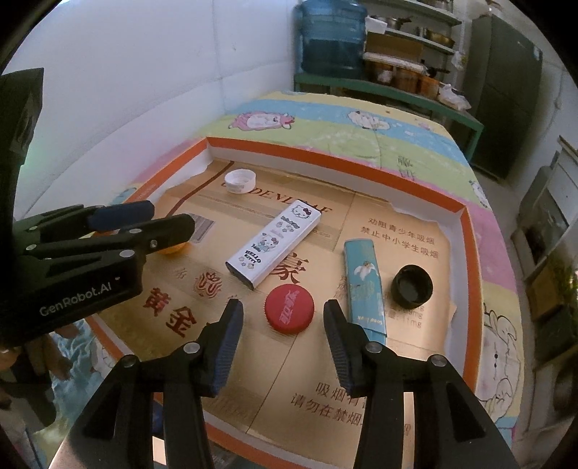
Ranking the white cap at (240, 181) and the teal box at (364, 285) by depth, the farther comes out as the white cap.
The front-to-back separation from the red cap at (289, 312) back to the point at (266, 132) is 19.2 cm.
In the real scene, the red cap at (289, 312) and the black cap at (412, 287) are separated by 8.8 cm, point to point.
As far as I can tell, the black cap at (412, 287) is 13.6 cm from the camera.
Along the optical axis, the point at (219, 120) is offset behind the point at (145, 194) by 18.6 cm.
The depth at the white Hello Kitty box at (275, 242) is 15.3 cm.
Along the camera's viewing axis, the point at (245, 303) is 14.1 cm out.
